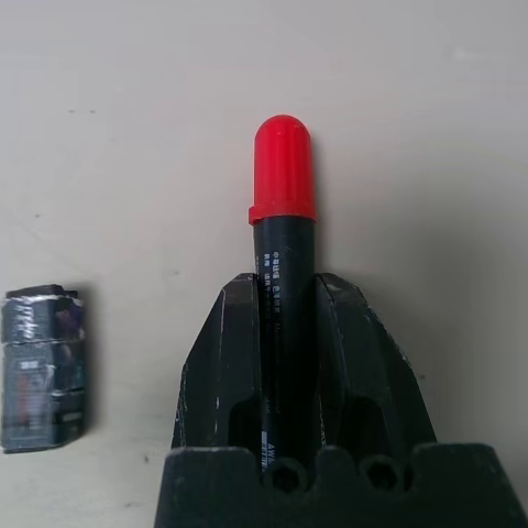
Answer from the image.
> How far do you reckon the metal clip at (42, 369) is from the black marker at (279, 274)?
My estimate is 6.7 cm.
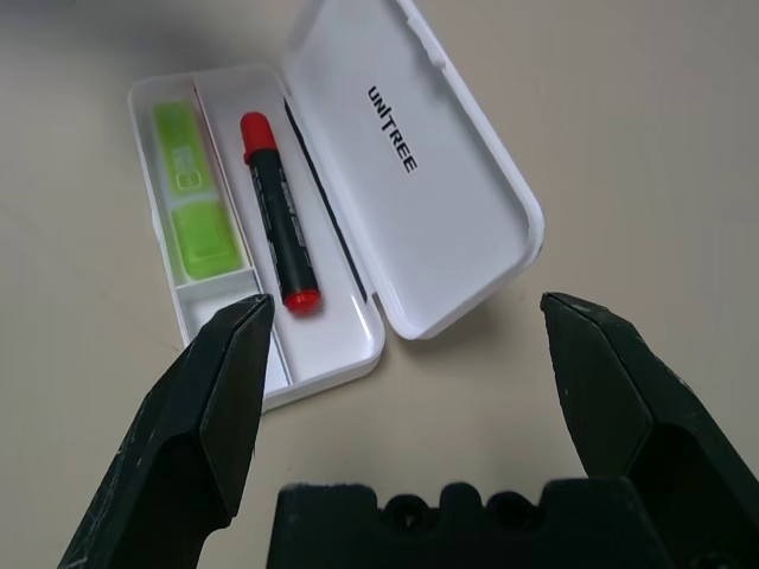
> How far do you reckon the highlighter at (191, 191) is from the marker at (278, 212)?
My estimate is 4.5 cm.
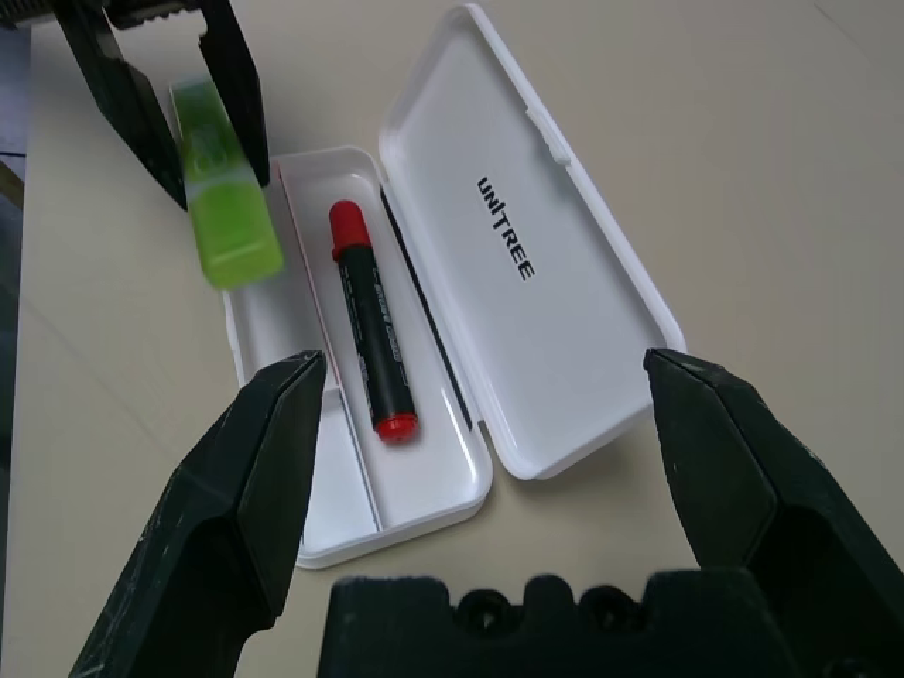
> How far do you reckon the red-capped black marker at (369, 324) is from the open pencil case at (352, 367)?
My estimate is 2.0 cm.
